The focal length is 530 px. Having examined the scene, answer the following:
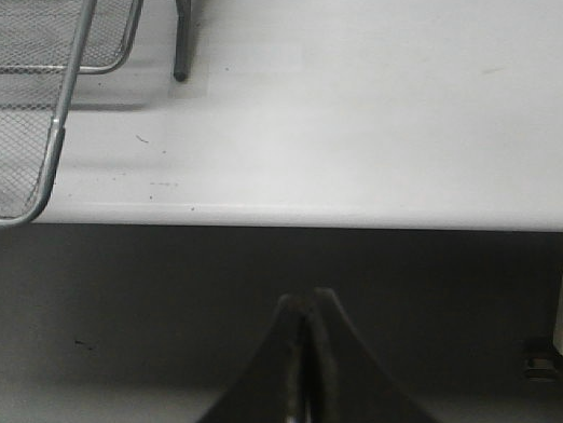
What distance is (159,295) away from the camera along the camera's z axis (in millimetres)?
1117

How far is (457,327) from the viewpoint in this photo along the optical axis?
104.5 centimetres

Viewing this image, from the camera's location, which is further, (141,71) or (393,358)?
(393,358)

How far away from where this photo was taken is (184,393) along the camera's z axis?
105.1 cm

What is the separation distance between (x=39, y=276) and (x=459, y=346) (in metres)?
0.88

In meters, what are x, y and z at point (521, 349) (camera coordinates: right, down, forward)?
(0.458, 0.262, 1.015)

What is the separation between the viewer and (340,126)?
0.39 metres

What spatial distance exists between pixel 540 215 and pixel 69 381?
0.99m

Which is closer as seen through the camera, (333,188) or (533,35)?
(333,188)

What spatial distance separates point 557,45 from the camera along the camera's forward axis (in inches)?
16.08

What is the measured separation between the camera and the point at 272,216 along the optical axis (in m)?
0.37

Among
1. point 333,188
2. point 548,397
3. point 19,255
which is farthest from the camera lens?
point 19,255

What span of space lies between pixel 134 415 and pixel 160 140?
80.2 cm

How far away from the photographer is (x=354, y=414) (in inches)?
2.73

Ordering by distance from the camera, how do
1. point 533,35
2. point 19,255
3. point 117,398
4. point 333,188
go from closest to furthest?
1. point 333,188
2. point 533,35
3. point 117,398
4. point 19,255

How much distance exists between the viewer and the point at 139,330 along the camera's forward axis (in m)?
1.10

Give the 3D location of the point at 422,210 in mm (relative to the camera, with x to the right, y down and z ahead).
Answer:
(97, 0, 365)

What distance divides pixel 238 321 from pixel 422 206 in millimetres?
778

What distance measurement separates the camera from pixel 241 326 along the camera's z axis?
3.555ft

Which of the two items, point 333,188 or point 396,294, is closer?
point 333,188

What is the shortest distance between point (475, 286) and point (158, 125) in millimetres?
850

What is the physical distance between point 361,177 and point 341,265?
0.74 meters

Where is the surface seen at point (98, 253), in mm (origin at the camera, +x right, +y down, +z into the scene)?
(-390, 88, 1162)
